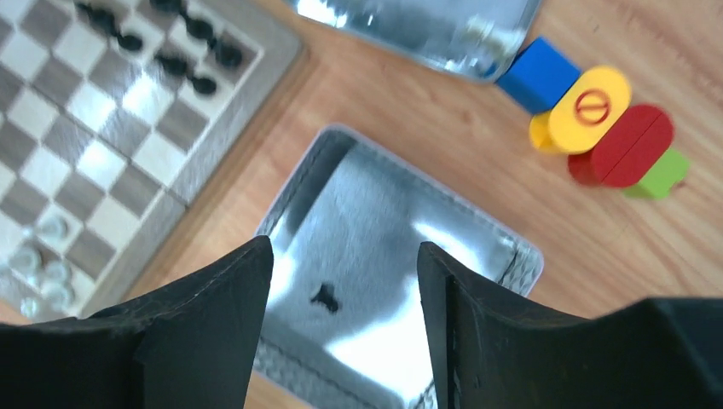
**Question:** What is the distance between the camera and pixel (351, 226)?
A) 7.3 cm B) 28.2 cm C) 55.4 cm D) 14.4 cm
**Answer:** B

**Question:** Say how far pixel (189, 293) is from pixel (459, 317).
A) 4.0 cm B) 6.7 cm
**Answer:** B

**Question:** Please report the distance between the lens and pixel (85, 309).
A) 13.1 cm B) 26.9 cm
**Answer:** B

**Question:** depth check: pixel (459, 317) vs pixel (210, 187), which is farther
A) pixel (210, 187) B) pixel (459, 317)
**Answer:** A

**Question:** Does pixel (189, 293) lie farther from the camera than pixel (410, 233)?
A) No B) Yes
**Answer:** A

**Question:** What's the depth to pixel (575, 148)?
A) 14.5 cm B) 24.7 cm
**Answer:** B

